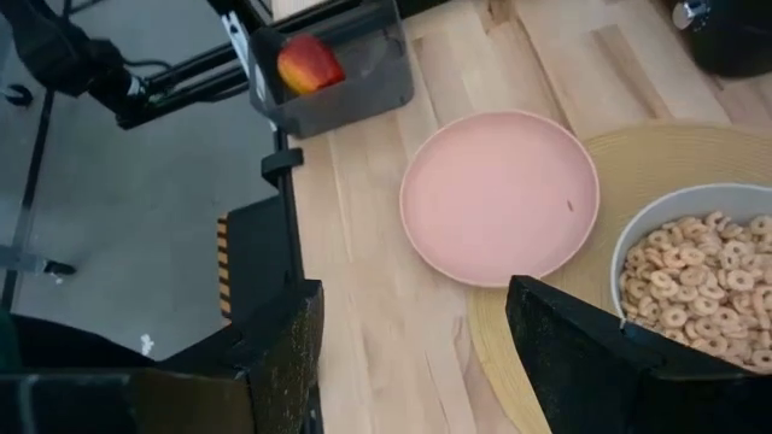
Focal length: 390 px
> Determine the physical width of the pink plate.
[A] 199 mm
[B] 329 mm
[A]
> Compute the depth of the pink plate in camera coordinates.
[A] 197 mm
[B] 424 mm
[B]
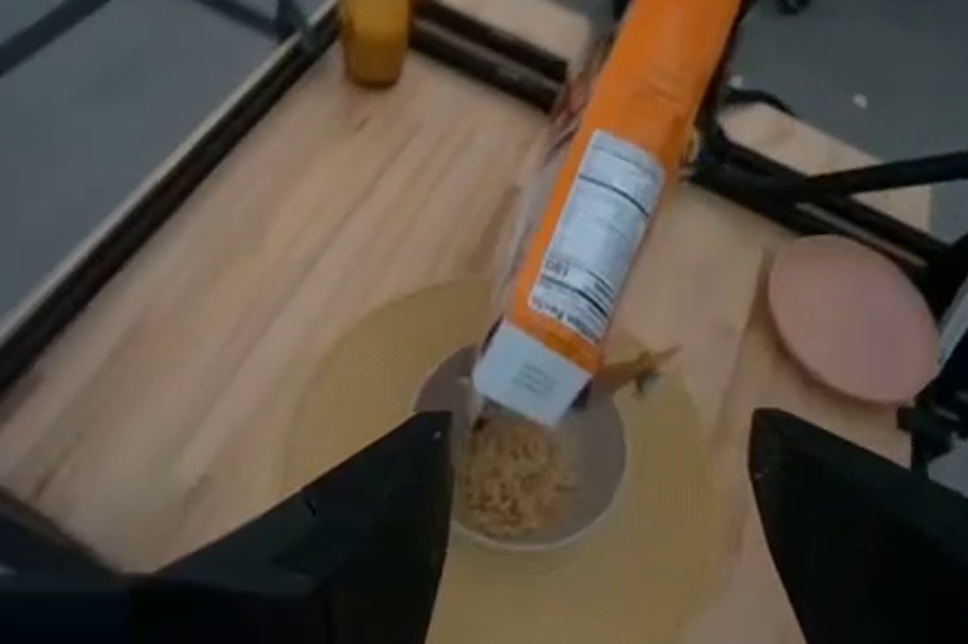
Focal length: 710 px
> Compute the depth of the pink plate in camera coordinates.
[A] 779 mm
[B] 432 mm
[A]
